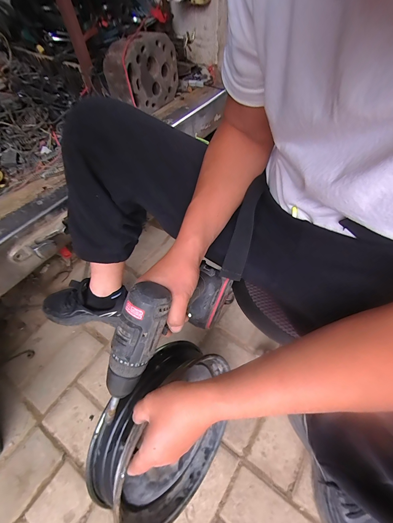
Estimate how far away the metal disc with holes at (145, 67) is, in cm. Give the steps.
Endpoints: (146, 31), (146, 112)
True size ≈ 23.0 cm
Apparent size = 112 - 31 = 81 px
Focal length ≈ 240 px
Depth = focal length * true size / apparent size = 240 * 23.0 / 81 = 68.1 cm
